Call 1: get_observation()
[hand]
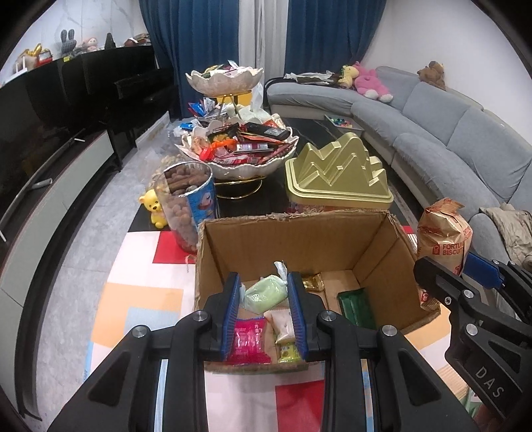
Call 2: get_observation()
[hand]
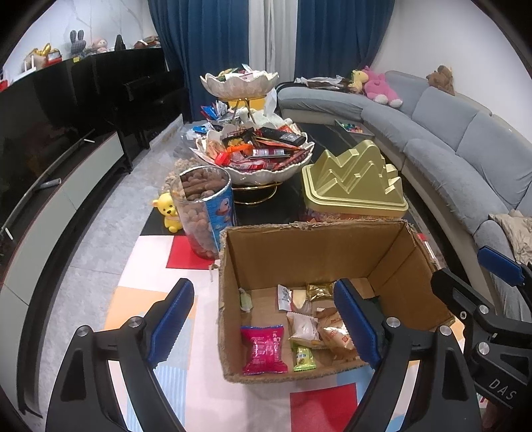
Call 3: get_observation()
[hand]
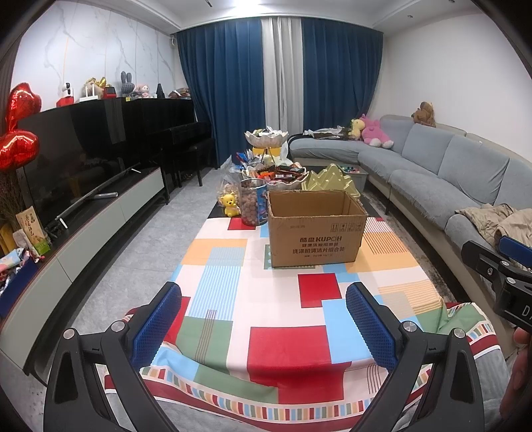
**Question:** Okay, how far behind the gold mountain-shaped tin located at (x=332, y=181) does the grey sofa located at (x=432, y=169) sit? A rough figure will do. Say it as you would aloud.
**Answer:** Seventy-three centimetres

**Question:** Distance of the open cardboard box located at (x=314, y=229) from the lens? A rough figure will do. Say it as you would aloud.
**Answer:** Forty-six centimetres

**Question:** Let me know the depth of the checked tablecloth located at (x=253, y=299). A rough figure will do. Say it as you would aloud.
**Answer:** Forty-four centimetres

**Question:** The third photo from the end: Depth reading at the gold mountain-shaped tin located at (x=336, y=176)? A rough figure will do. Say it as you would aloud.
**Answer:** Thirty-two centimetres

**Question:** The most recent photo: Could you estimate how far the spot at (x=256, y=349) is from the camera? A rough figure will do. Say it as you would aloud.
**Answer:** Thirty-three centimetres

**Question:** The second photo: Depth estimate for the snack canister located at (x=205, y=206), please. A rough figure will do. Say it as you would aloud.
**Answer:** Twenty-eight centimetres

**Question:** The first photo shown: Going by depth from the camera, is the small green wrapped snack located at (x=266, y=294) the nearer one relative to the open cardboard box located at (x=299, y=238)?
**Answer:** Yep

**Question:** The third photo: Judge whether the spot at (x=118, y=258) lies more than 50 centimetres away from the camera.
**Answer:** Yep

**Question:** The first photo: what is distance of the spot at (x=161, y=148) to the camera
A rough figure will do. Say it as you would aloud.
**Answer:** Forty-three centimetres

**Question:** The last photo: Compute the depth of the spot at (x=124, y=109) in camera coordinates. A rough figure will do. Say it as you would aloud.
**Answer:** One hundred thirty-four centimetres

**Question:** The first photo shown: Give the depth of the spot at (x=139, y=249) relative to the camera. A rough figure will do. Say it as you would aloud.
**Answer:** Thirty-seven centimetres

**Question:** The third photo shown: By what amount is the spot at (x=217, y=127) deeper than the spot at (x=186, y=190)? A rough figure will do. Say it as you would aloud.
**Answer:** Forty-one centimetres

